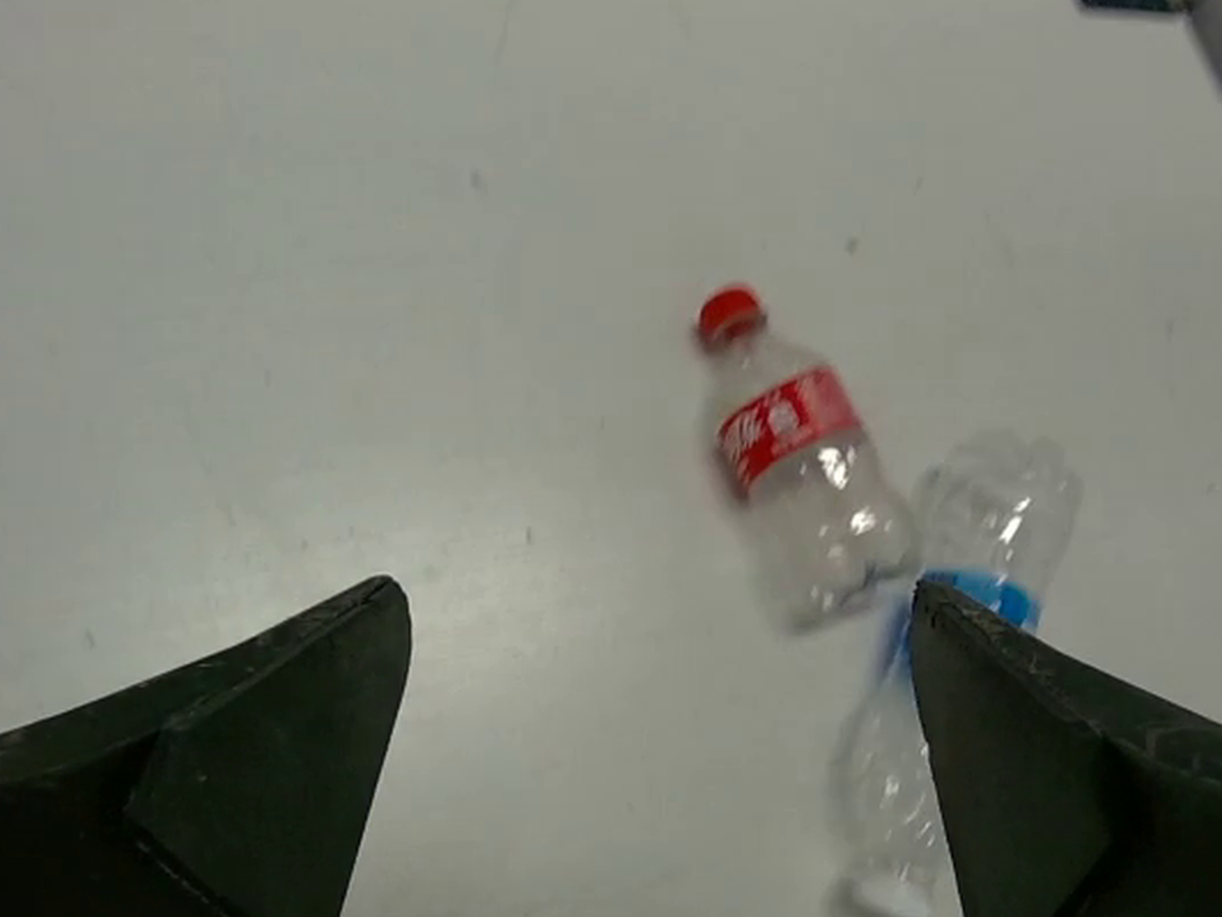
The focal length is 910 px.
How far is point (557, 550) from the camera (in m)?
0.392
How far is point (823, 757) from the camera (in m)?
0.406
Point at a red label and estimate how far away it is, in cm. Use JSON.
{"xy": [800, 410], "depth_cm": 39.4}
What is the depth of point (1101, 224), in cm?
58.6
